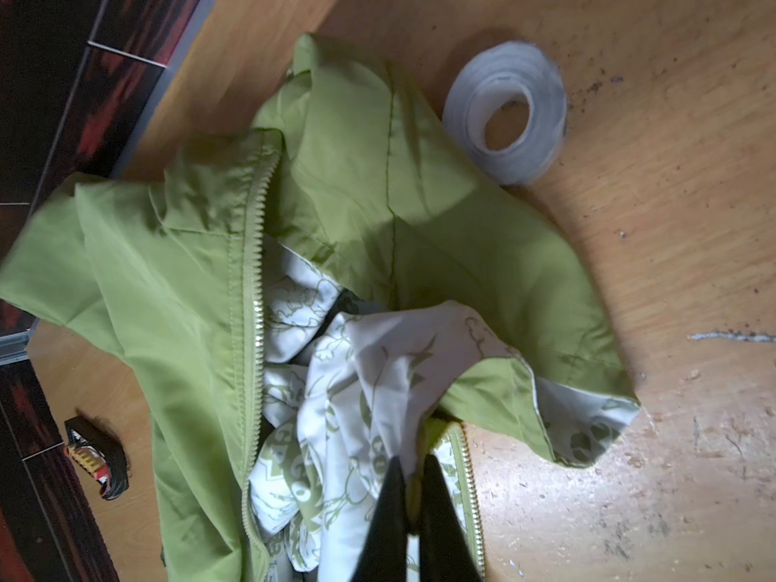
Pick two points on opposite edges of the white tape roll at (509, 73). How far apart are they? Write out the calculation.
Actual size ≈ 5.5 cm
Opposite edges: (464, 66), (557, 152)
Size in pixels = sqrt((557 - 464)^2 + (152 - 66)^2) = 127 px
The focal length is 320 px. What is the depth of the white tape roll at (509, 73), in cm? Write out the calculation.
Distance from the camera = focal length * actual size / size in pixels = 320 * 5.5 / 127 = 13.9 cm
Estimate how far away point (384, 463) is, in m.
0.10
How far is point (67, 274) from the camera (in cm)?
26.5
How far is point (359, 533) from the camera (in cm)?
12.1
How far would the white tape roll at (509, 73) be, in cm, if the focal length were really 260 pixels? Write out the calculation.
Distance from the camera = focal length * actual size / size in pixels = 260 * 5.5 / 127 = 11.3 cm
